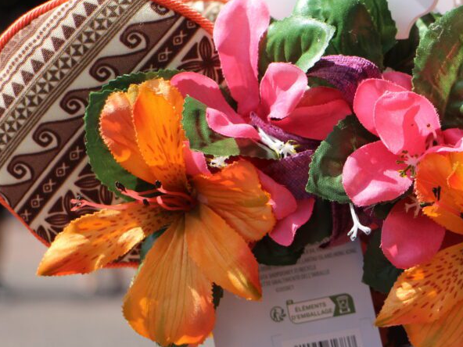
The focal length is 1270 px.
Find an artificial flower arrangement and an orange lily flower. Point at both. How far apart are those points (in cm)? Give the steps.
Artificial flower arrangement: pixel (346, 177), depth ≈ 41.2 cm
Orange lily flower: pixel (170, 206), depth ≈ 43.4 cm
Offset in the image plane ≈ 6.2 cm
Depth offset = 43.4 - 41.2 = 2.2 cm
Straight-line distance = √(offset in the image plane² + depth offset²) = √(6.2² + 2.2²) = 6.6 cm
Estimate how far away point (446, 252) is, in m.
0.42
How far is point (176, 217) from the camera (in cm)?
44.0
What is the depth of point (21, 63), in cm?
44.8
